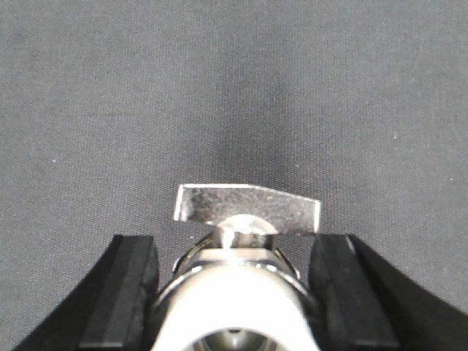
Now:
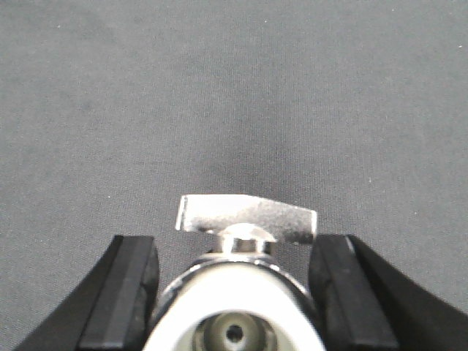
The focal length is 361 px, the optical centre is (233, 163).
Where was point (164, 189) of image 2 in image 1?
[128, 149]
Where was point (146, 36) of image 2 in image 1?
out of view
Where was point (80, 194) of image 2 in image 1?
[20, 156]
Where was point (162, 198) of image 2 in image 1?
[126, 161]
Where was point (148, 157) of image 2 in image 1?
[105, 106]
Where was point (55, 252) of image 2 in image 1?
out of view
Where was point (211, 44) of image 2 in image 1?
out of view
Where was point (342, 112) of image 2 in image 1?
[362, 41]
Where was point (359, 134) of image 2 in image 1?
[383, 73]
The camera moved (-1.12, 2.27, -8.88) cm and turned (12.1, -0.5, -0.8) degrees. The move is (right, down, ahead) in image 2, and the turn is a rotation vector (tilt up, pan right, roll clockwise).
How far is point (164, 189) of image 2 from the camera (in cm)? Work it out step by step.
In image 1: (128, 149)
Lens distortion: small
Corrected for the turn = (128, 149) rotated by (-12.1, 0.5, 0.8) degrees = (130, 224)
Shift in y = 224 - 189 = 35 px
Pixels from centre = 224 - 163 = 61 px
Depth = (focal length * move down - pixels from centre * move ahead) / shift = (361 * 2.27 - 61 * (-8.88)) / 35 = (819.47 - (-541.68)) / 35 = 1361.15 / 35 = 38.9 cm
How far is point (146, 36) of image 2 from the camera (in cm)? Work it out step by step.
In image 1: out of view, so can't triangulate
Depth: about 47.1 cm
